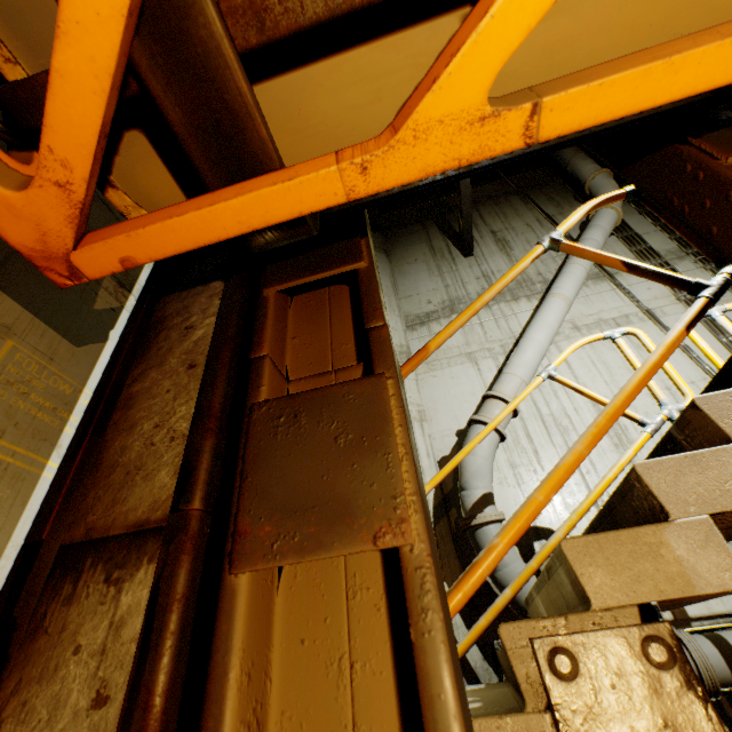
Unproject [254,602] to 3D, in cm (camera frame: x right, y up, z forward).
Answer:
(-26, -56, 86)

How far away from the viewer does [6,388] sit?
3082mm

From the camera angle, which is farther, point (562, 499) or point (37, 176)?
point (562, 499)

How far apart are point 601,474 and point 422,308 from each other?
535 centimetres

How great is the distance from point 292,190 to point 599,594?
5.57ft

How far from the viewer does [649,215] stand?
9.27 meters

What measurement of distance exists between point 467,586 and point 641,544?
2.21ft

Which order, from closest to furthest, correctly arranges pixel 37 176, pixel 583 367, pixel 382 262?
pixel 37 176 → pixel 583 367 → pixel 382 262

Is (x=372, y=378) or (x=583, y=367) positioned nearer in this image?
(x=372, y=378)

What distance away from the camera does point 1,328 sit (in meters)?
3.16

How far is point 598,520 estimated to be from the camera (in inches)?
81.1

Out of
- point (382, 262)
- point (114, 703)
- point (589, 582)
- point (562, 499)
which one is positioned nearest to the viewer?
point (114, 703)

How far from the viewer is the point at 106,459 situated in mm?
1291

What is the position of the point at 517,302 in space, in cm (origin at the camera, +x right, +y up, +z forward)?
(366, 153, 883)

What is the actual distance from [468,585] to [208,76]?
1890mm

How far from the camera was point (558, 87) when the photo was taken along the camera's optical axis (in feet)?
2.93

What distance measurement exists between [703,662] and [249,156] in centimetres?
642

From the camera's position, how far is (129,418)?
4.56 feet

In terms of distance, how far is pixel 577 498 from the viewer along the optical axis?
597cm

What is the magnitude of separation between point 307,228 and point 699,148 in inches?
59.0

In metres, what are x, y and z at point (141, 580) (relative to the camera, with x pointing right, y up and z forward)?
(-0.61, -0.58, 0.99)

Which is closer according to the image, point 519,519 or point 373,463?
point 373,463

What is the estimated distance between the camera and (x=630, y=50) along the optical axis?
3.66ft
